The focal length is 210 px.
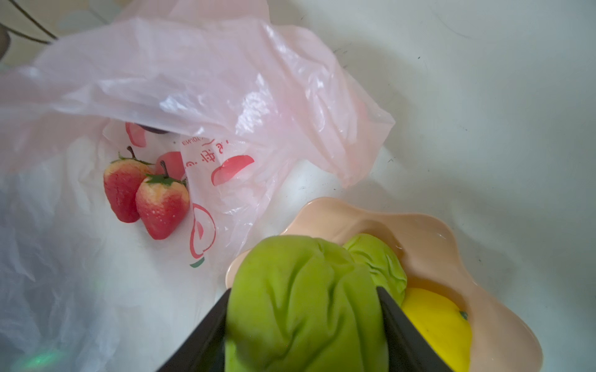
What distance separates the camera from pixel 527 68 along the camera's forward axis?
234mm

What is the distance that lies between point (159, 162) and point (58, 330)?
242 millimetres

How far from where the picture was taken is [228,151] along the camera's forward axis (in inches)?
10.74

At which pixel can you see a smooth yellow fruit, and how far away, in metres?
[435,325], 0.155 metres

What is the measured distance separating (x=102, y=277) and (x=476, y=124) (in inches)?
19.99

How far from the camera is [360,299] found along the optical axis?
0.242 feet

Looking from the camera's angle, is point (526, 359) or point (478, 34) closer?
point (526, 359)

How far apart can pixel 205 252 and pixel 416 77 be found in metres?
0.31

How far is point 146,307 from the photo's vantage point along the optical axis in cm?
26.9

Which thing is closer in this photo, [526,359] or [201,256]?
[526,359]

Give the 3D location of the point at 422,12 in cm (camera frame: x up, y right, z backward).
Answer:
(20.0, 14.9, -26.4)

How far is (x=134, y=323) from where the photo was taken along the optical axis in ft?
0.88

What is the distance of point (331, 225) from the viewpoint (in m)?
0.20

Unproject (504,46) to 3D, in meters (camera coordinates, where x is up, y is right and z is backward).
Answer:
(0.147, 0.232, -0.242)

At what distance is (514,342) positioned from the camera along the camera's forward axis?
15.3 cm

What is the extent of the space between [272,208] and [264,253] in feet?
0.58

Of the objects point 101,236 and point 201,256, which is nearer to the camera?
point 201,256

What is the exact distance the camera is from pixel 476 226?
219 mm

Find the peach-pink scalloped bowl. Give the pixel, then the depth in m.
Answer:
(435, 232), 0.176 m
